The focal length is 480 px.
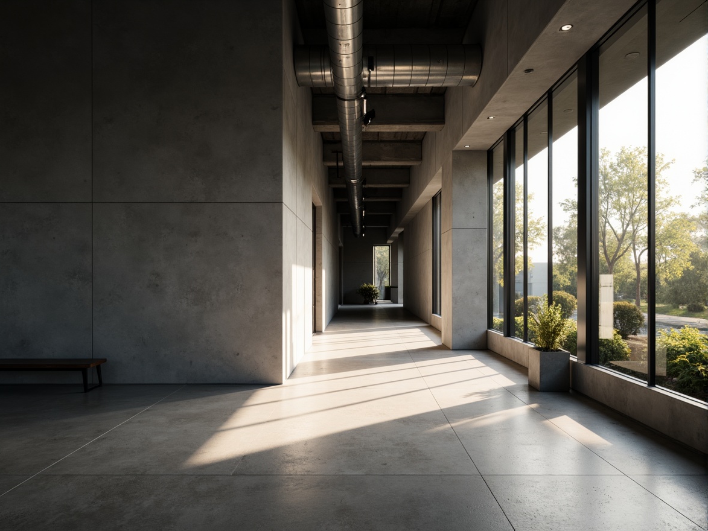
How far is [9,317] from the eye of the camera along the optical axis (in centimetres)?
583

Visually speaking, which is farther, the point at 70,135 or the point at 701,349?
the point at 70,135

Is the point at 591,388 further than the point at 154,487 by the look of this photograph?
Yes

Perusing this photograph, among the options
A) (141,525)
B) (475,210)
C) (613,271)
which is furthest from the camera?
(475,210)

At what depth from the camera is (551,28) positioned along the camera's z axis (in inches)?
182

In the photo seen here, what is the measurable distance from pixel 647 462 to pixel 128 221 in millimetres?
5751

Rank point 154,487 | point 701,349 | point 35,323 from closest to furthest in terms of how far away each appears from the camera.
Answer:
point 154,487 → point 701,349 → point 35,323

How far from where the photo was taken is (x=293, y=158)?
6.80 metres

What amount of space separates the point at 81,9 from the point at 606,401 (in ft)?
24.5

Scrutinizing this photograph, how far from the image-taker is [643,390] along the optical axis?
4080mm

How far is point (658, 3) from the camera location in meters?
4.08

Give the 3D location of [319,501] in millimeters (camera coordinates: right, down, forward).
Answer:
(-193, 1322, 2668)

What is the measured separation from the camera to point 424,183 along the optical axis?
11.9 m

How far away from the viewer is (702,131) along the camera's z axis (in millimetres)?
3681

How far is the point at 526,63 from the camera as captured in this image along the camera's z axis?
5395mm

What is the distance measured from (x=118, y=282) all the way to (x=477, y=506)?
16.3 ft

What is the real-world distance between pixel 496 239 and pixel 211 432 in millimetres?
6278

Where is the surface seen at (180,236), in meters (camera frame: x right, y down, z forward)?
(-2.13, -0.36, 5.85)

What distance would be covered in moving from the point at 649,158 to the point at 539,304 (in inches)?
113

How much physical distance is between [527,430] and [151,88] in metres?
5.65

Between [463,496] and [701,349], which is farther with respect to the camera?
[701,349]

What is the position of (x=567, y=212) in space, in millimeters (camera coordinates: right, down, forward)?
(2600, -645, 5806)

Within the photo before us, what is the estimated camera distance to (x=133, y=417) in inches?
172
